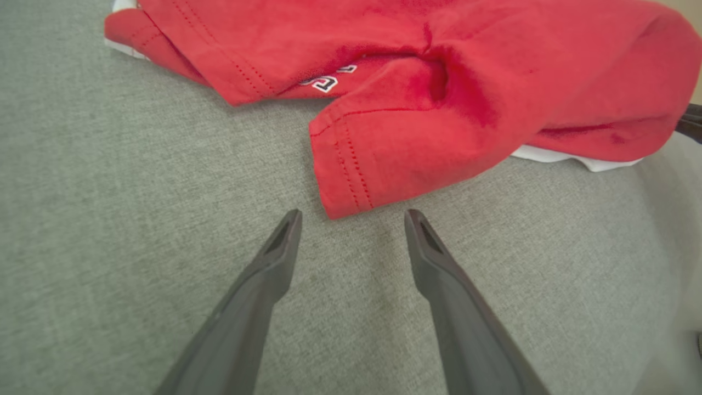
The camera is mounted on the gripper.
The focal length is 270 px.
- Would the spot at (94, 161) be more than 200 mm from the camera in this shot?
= no
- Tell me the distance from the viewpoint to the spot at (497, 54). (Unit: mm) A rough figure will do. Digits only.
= 105
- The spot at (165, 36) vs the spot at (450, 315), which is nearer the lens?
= spot at (450, 315)
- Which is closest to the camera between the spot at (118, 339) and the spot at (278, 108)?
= spot at (118, 339)
